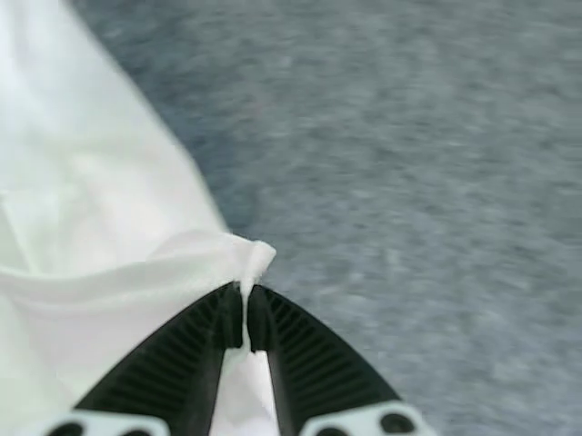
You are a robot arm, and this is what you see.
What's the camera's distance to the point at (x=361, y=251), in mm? around 164 mm
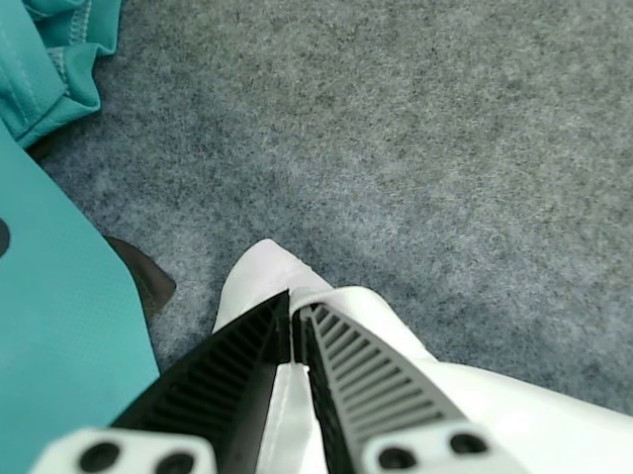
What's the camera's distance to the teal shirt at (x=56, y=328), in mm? around 121 mm
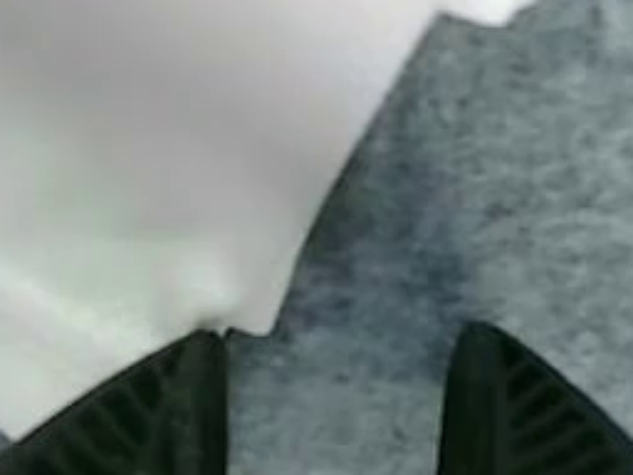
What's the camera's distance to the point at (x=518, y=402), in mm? around 109 mm
